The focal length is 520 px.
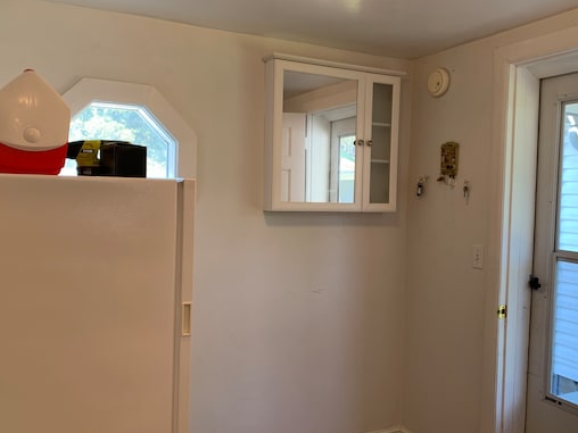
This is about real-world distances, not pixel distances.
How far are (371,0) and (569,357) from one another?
1.69m

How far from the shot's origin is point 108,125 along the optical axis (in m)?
2.29

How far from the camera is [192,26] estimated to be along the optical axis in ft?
7.80

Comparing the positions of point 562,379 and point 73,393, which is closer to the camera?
point 73,393

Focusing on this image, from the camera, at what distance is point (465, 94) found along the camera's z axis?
8.30 ft

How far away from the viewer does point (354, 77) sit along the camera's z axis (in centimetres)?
260

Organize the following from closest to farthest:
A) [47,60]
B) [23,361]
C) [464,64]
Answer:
[23,361] → [47,60] → [464,64]

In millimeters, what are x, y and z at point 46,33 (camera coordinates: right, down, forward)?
(-981, -740, 2128)

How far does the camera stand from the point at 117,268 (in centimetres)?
124

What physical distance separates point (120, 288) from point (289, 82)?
5.05 feet

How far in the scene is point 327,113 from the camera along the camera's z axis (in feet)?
8.50

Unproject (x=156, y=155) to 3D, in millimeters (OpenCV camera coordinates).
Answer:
(-605, -281, 2391)

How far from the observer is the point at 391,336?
2943mm

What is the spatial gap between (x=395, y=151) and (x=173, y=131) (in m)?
1.15

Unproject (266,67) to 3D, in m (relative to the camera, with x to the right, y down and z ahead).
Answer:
(-0.11, -0.72, 2.52)

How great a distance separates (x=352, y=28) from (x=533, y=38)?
77 cm

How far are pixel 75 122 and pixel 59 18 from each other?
1.37 ft

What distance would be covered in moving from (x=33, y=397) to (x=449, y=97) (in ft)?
7.39

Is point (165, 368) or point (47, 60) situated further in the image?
point (47, 60)

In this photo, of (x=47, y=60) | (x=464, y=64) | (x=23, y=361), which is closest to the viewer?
(x=23, y=361)

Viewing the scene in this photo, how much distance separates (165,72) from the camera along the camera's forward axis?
2.34m

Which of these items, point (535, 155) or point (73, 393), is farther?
point (535, 155)

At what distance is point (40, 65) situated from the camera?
6.97 ft
